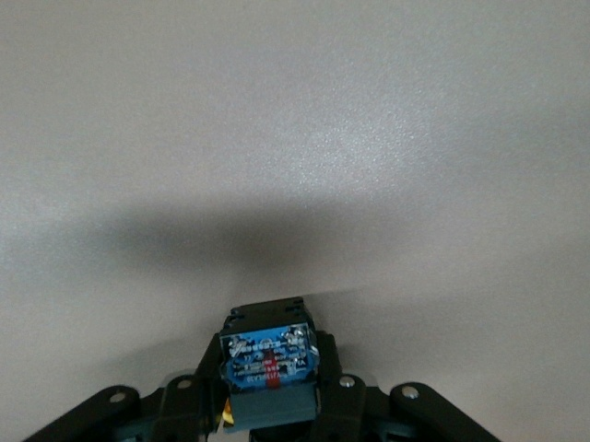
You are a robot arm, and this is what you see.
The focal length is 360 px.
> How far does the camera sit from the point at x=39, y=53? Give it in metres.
0.143
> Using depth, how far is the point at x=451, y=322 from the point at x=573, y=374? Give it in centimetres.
6.2
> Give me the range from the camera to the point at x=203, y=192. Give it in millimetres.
150
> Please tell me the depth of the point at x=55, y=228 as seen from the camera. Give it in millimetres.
150
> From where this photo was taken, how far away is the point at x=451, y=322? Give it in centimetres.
15.7
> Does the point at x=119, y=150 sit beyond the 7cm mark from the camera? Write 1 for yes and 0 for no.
1
